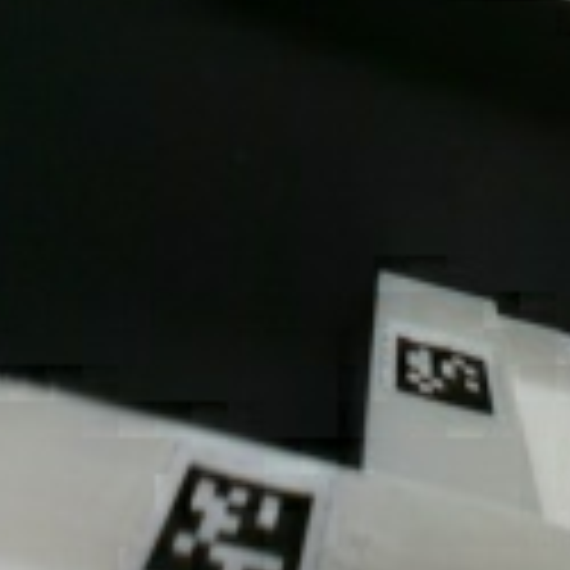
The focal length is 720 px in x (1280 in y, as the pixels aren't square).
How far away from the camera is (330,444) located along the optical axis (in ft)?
0.608

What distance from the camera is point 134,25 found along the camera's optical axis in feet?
0.577

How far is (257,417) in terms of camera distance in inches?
7.36

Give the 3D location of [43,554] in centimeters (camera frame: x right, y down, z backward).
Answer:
(-3.3, 2.1, -10.6)

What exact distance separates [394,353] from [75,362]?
0.085 metres

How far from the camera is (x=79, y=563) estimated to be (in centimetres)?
10.5

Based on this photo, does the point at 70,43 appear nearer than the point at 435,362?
No

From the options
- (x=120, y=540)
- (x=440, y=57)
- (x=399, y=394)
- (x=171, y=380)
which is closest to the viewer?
(x=120, y=540)

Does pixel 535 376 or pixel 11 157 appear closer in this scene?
pixel 535 376

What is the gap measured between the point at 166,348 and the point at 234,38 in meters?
0.048

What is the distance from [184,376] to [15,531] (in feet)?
0.265

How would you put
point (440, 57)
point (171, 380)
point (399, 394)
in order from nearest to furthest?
point (399, 394) < point (440, 57) < point (171, 380)

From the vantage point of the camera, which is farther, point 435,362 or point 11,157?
point 11,157

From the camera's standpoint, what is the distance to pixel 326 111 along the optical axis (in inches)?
6.79

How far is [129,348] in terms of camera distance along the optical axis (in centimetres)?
18.9

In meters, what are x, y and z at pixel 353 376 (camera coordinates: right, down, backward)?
(0.017, 0.013, -0.181)

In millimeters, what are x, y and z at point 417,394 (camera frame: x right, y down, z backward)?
(27, 13, -144)

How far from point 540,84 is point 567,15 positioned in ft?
0.035

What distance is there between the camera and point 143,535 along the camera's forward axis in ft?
0.362

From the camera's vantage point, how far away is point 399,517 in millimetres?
116

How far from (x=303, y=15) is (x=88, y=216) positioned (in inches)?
2.35

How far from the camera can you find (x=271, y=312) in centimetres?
18.2

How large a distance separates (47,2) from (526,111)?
11.4 cm
